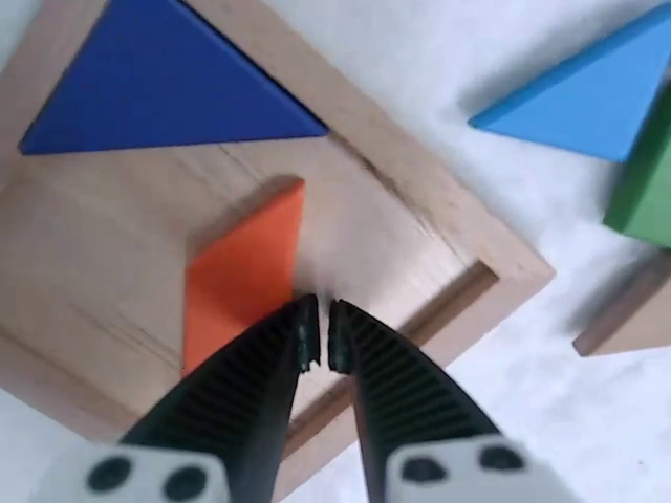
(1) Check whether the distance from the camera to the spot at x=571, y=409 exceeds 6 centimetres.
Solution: Yes.
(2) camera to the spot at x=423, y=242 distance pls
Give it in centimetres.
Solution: 13.0
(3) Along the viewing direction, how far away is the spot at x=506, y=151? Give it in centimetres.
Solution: 11.6
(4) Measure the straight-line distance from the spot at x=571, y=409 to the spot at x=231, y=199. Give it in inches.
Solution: 4.6
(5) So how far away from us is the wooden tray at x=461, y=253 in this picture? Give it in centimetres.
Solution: 13.1
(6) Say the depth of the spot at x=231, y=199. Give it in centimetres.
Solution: 12.6
